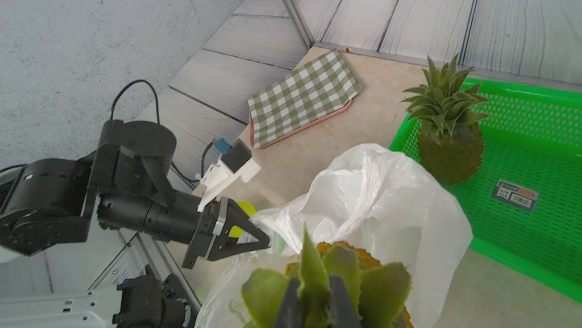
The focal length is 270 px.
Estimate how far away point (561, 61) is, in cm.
49.0
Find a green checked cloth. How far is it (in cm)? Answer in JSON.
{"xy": [318, 88], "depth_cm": 74.4}
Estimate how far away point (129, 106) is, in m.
0.627
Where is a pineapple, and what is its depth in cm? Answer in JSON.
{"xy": [450, 139], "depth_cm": 39.2}
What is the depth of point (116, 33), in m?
0.573
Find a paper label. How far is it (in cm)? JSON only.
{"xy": [513, 194], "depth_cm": 42.3}
